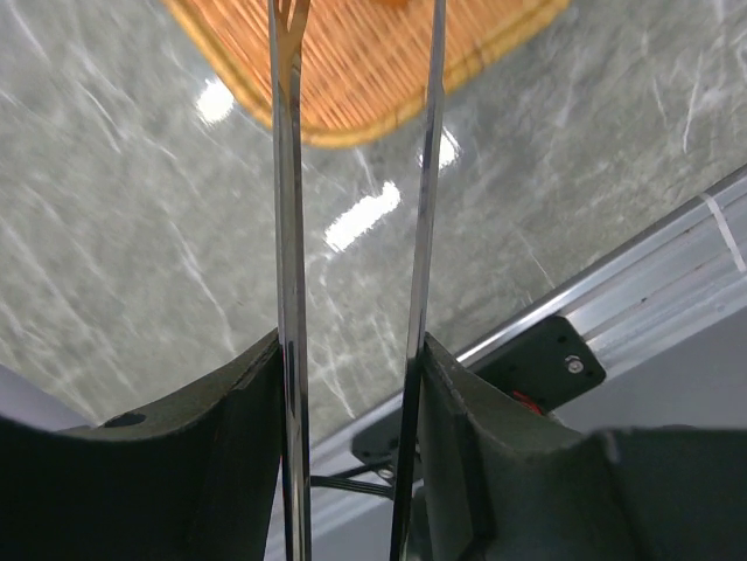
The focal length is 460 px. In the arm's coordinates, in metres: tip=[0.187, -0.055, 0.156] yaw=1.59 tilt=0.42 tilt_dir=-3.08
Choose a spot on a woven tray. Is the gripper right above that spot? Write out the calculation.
Woven tray: pixel (367, 49)
Going straight down, the gripper lands at: (369, 203)
Offset right in the picture ≈ -0.001 m
Offset up in the picture ≈ 0.086 m
Picture right, in the arm's axes = (cos(yaw), sin(yaw)) = (cos(1.59), sin(1.59)) = (-0.019, 1.000)
Picture up, in the arm's axes = (-sin(yaw), cos(yaw)) = (-1.000, -0.019)
Move = offset right * picture right + offset up * picture up = -0.001 * (-0.019, 1.000) + 0.086 * (-1.000, -0.019) = (-0.086, -0.003) m
Target = tip + move = (0.187, -0.055) + (-0.086, -0.003) = (0.101, -0.058) m
Distance to move = sqrt((-0.086)^2 + (-0.003)^2) = 0.086 m
Lined up (within 0.02 m)? 0.086 >= 0.02, so no
